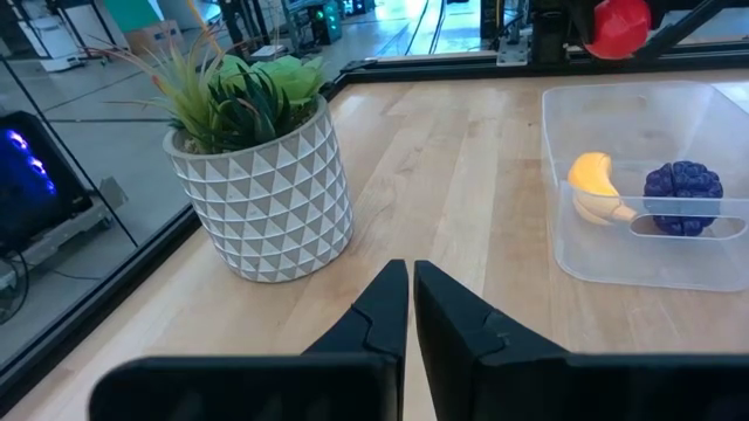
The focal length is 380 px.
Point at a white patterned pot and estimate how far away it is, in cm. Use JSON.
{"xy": [266, 191], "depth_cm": 27.8}
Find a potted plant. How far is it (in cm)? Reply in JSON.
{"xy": [251, 144], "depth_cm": 27.0}
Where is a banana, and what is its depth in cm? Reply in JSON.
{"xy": [599, 209], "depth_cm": 24.9}
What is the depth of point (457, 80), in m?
0.690
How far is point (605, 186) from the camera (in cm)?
32.0
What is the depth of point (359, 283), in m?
0.320
